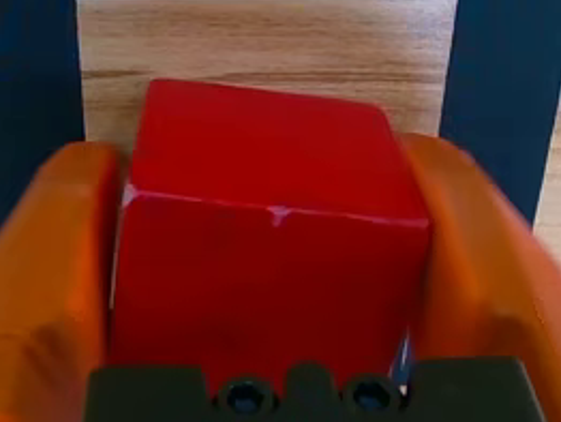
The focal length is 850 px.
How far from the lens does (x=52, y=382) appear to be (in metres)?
0.096

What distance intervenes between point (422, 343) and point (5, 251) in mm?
57

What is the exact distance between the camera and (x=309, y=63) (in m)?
0.142

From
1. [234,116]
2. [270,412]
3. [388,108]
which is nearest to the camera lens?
[270,412]

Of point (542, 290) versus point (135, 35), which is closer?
point (542, 290)

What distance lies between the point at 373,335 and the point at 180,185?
0.035 metres

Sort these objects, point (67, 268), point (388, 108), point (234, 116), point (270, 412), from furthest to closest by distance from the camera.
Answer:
point (388, 108), point (234, 116), point (67, 268), point (270, 412)

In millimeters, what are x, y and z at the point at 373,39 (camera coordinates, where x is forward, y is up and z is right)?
(140, 29, 15)

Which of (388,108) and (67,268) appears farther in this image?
(388,108)

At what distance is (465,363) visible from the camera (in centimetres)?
8.6

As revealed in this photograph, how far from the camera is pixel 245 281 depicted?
4.44 inches

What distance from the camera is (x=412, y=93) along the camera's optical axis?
0.146 metres

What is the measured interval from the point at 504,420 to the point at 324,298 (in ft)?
0.128

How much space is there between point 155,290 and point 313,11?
5.4cm

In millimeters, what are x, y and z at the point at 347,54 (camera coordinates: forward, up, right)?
(141, 26, 11)

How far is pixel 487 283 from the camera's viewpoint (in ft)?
0.342

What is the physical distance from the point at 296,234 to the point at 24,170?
0.062m

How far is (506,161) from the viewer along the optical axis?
0.504 feet

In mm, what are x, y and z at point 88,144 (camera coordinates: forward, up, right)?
(134, 11, -31)

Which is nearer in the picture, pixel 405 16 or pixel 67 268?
pixel 67 268

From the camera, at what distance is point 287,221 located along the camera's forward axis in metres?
0.109

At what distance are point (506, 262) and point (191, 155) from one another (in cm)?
4.3

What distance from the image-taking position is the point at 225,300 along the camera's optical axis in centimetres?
11.4
